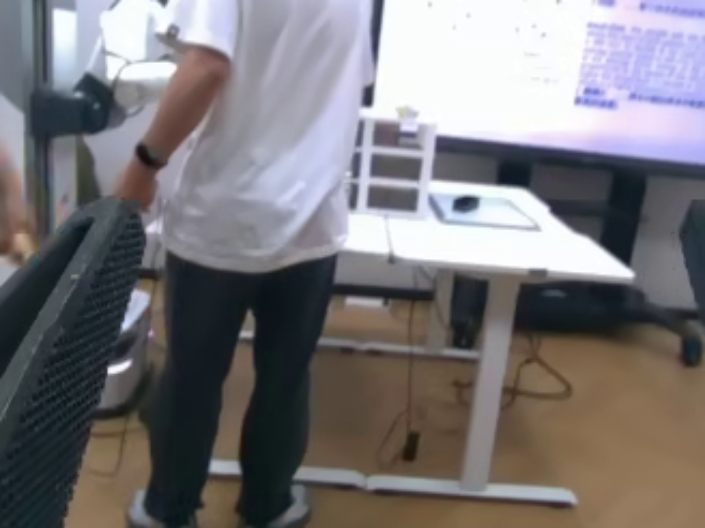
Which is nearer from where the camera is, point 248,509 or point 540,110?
point 248,509

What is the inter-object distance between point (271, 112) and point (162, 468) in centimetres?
83.3

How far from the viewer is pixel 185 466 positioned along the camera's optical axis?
155.7 centimetres

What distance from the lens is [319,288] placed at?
1.53m

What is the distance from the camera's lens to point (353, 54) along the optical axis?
1388 millimetres

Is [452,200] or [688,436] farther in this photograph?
[688,436]

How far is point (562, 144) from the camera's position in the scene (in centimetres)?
292.0

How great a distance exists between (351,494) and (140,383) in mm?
829

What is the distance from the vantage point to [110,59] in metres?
1.80

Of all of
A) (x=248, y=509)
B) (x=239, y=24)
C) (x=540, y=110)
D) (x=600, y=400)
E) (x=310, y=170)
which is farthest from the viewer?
(x=540, y=110)

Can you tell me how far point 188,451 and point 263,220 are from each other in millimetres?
564

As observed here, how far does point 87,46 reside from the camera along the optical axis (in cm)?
312.5

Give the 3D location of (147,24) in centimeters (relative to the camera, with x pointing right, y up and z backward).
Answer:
(-54.6, 63.8, -184.5)

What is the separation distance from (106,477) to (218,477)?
0.30 meters

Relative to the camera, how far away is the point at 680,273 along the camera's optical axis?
3501 millimetres

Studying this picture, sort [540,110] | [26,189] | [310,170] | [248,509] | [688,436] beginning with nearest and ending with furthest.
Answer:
1. [310,170]
2. [248,509]
3. [26,189]
4. [688,436]
5. [540,110]

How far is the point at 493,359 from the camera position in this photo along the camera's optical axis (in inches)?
71.98

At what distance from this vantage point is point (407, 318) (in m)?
3.25

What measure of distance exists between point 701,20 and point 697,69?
0.638ft

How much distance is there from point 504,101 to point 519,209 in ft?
2.45

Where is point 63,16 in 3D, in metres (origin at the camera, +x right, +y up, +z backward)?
(-0.849, 0.730, -2.035)

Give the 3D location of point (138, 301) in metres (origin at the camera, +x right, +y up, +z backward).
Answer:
(-0.726, -0.127, -2.382)

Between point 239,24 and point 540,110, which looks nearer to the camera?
point 239,24
